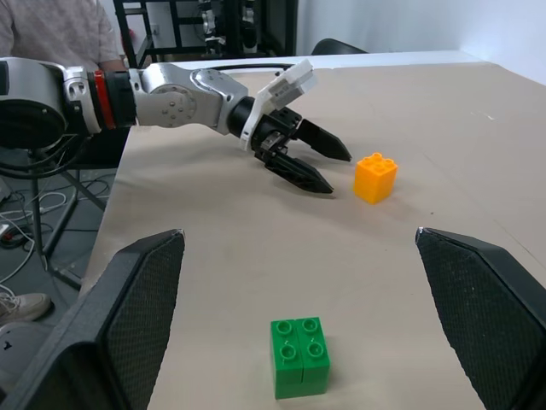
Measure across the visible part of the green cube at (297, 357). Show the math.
Physical span ≈ 3.2 cm
Endpoints: (272, 360), (328, 355)
Span in pixels = √((328 - 272)² + (360 - 355)²) = 56 px
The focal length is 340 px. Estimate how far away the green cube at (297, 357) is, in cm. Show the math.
Depth = focal length × physical span / span in pixels = 340 × 3.2 / 56 = 19.4 cm
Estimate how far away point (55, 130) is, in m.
0.310
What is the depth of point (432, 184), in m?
0.382
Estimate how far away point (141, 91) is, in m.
0.344
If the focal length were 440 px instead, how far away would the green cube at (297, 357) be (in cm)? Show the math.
Depth = focal length × physical span / span in pixels = 440 × 3.2 / 56 = 25.1 cm
